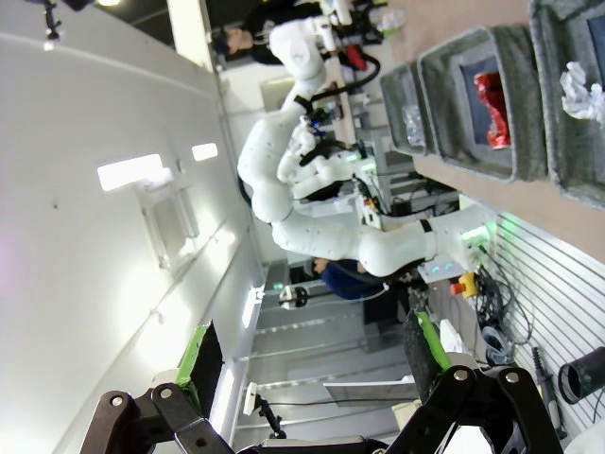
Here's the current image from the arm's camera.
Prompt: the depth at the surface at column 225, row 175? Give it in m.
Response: 5.73 metres

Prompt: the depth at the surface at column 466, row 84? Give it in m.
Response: 0.57 metres

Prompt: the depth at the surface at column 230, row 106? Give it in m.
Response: 5.71 metres

